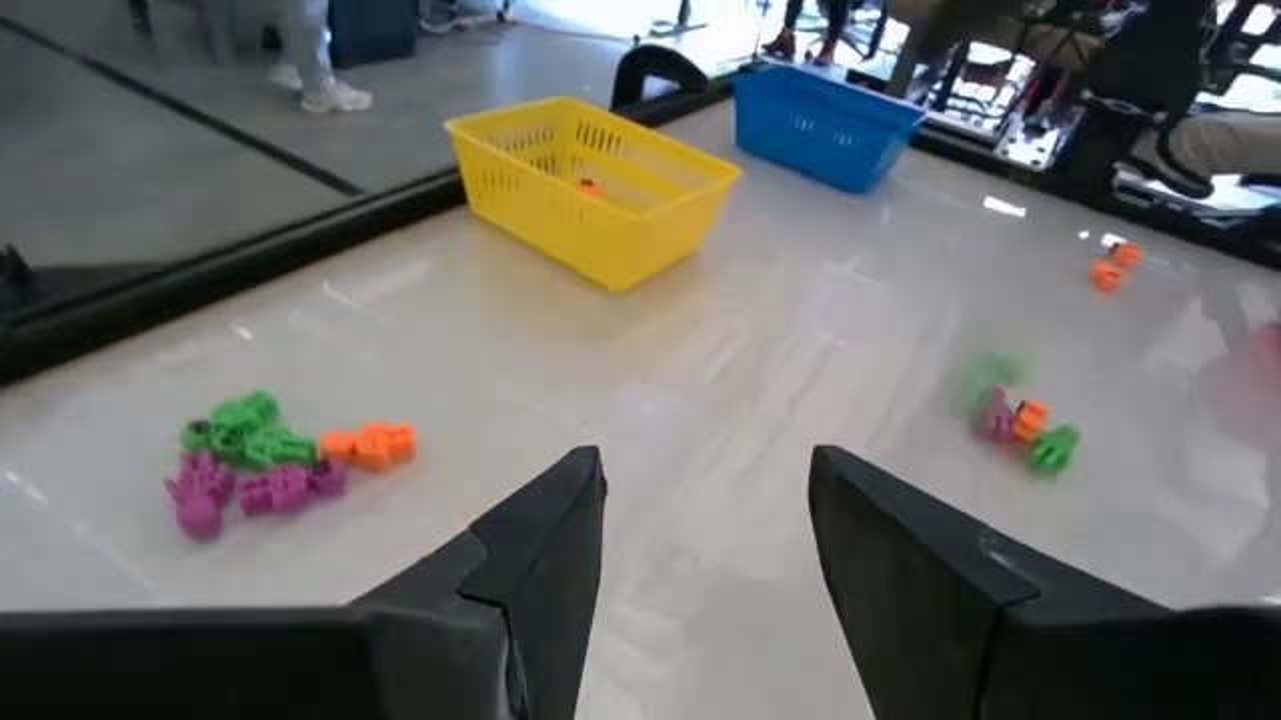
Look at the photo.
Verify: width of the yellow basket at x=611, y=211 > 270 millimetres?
no

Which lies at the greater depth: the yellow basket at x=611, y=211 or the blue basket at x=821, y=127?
the blue basket

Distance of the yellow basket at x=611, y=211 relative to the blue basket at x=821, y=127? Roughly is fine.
around 0.29 metres

